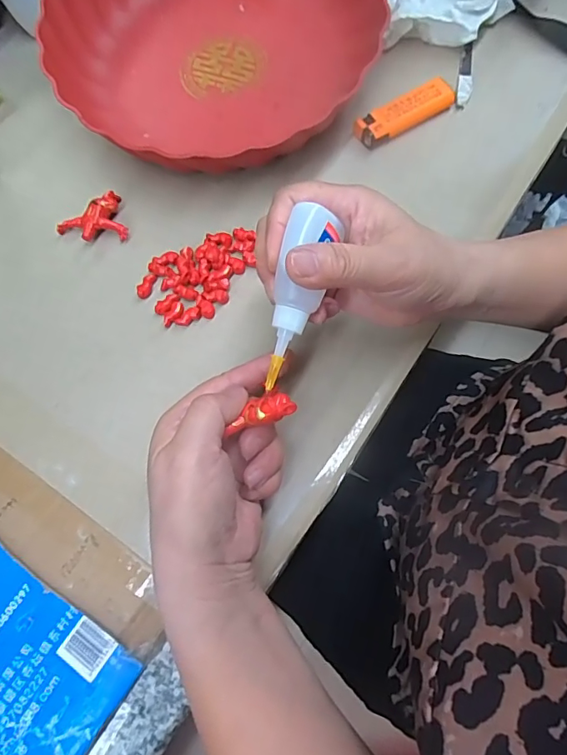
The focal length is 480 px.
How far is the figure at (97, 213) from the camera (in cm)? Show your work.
Opposite edges: (56, 229), (128, 229)
Physical span ≈ 5.1 cm
Span in pixels = 128 - 56 = 72 px
Distance = focal length · physical span / span in pixels = 480 · 5.1 / 72 = 34.0 cm
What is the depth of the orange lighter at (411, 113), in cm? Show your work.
Opposite edges: (357, 138), (452, 88)
Physical span ≈ 8.2 cm
Span in pixels = √((452 - 357)² + (138 - 88)²) = 107 px
Distance = focal length · physical span / span in pixels = 480 · 8.2 / 107 = 36.8 cm
